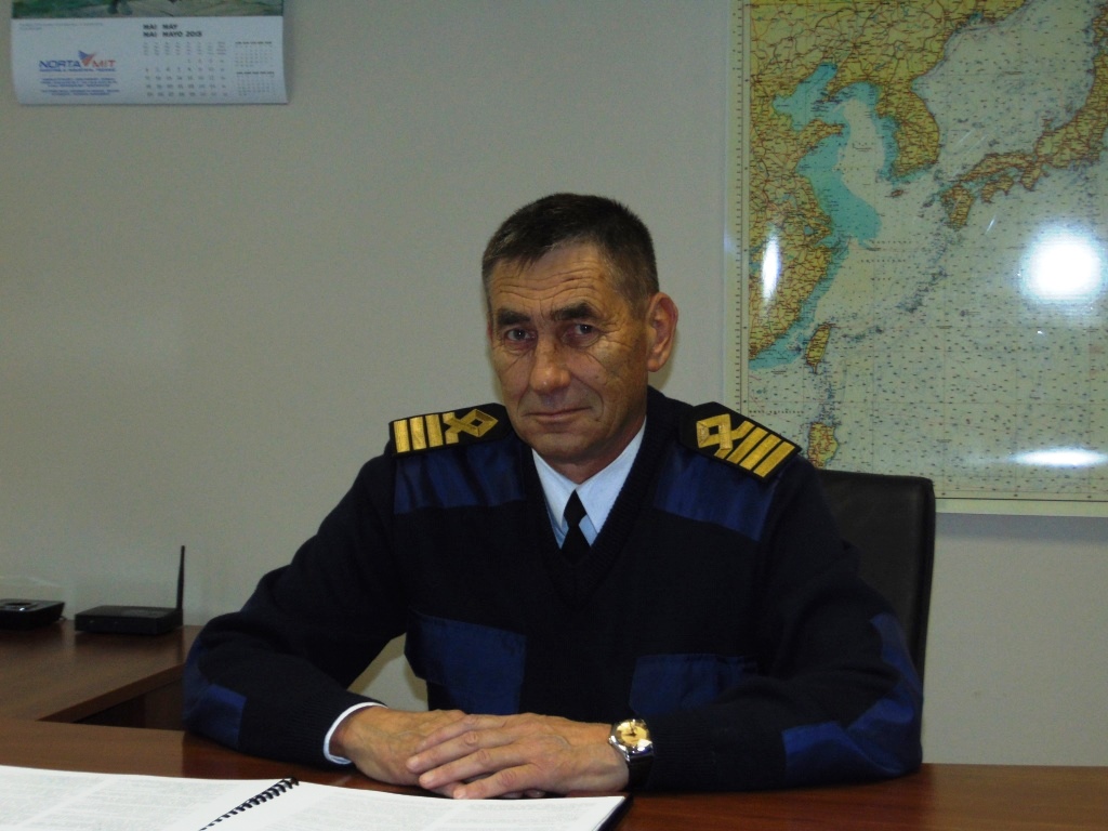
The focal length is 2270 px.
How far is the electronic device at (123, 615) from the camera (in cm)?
300.3
